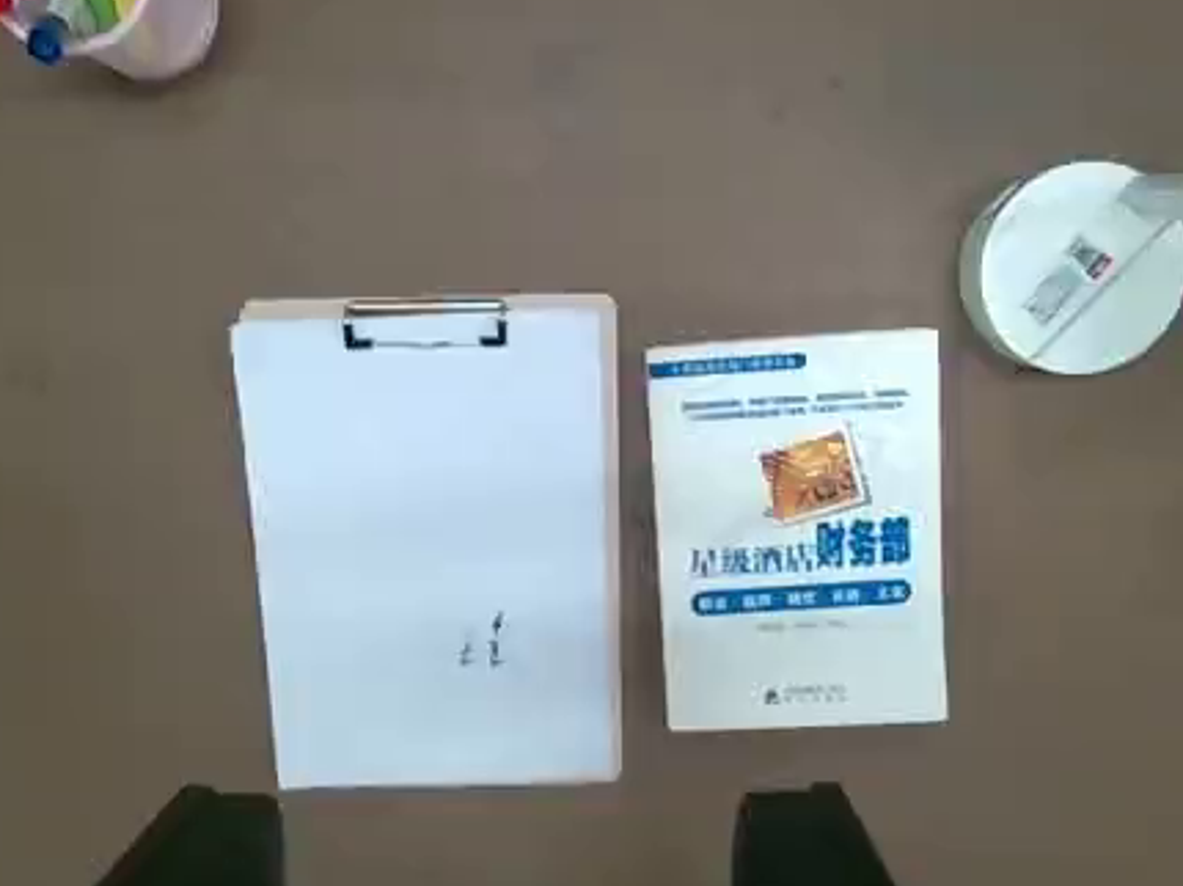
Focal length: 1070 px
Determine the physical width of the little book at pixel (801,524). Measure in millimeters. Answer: 169
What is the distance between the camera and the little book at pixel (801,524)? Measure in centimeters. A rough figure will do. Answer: 64
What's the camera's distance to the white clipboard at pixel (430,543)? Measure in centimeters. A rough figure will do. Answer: 65
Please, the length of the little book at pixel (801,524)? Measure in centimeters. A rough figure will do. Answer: 25
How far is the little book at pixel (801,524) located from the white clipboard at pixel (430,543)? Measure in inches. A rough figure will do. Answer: 9
